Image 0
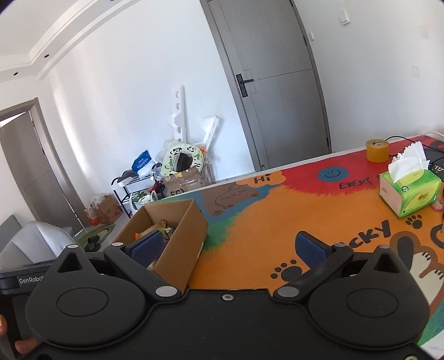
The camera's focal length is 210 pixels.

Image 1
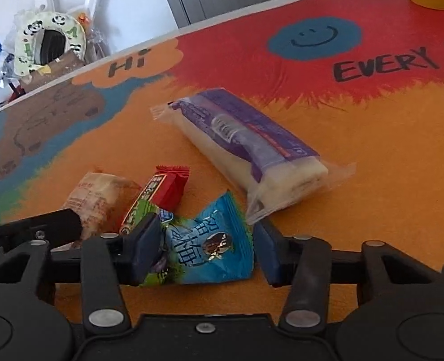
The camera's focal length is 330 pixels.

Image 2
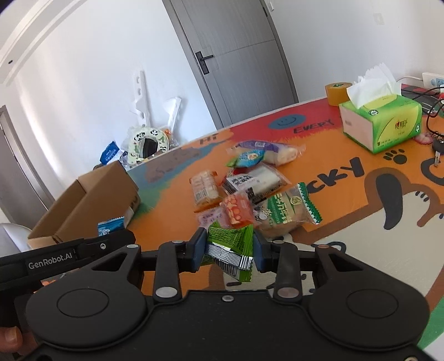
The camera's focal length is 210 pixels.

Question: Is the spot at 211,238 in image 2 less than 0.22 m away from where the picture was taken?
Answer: yes

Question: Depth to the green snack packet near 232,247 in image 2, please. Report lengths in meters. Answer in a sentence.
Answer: The green snack packet near 232,247 in image 2 sits 0.13 m from the camera.

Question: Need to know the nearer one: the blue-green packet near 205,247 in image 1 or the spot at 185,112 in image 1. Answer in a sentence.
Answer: Between the blue-green packet near 205,247 in image 1 and the spot at 185,112 in image 1, the lens is nearest to the blue-green packet near 205,247 in image 1.

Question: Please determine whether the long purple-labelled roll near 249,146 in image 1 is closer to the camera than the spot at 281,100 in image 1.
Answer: yes

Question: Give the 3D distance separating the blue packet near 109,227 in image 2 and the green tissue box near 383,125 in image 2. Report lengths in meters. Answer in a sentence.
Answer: Taking depth into account, the blue packet near 109,227 in image 2 and the green tissue box near 383,125 in image 2 are 0.36 m apart.

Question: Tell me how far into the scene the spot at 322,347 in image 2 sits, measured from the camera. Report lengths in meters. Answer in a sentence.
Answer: The spot at 322,347 in image 2 is at a depth of 0.03 m.

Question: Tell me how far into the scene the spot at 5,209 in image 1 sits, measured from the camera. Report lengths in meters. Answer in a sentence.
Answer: Along the camera's viewing axis, the spot at 5,209 in image 1 is 0.26 m out.

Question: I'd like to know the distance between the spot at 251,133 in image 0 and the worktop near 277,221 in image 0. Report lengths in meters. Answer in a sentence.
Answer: The Euclidean distance from the spot at 251,133 in image 0 to the worktop near 277,221 in image 0 measures 1.69 m.

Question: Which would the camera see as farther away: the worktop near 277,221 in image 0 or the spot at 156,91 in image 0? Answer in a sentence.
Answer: Between the worktop near 277,221 in image 0 and the spot at 156,91 in image 0, the more distant from the lens is the spot at 156,91 in image 0.

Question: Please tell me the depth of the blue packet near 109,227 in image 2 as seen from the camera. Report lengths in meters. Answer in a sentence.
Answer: The blue packet near 109,227 in image 2 sits 0.17 m from the camera.

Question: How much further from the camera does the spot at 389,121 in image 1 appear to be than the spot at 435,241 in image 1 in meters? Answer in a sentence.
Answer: Taking the spot at 435,241 in image 1 as the reference, the spot at 389,121 in image 1 is farther away by 0.06 m.

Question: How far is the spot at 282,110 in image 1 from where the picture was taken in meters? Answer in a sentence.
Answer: The range from the camera to the spot at 282,110 in image 1 is 0.24 m.

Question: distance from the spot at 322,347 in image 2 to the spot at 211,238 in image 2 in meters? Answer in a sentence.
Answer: The distance from the spot at 322,347 in image 2 to the spot at 211,238 in image 2 is 0.11 m.

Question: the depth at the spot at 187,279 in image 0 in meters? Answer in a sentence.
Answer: From where the picture was taken, the spot at 187,279 in image 0 is about 0.35 m away.

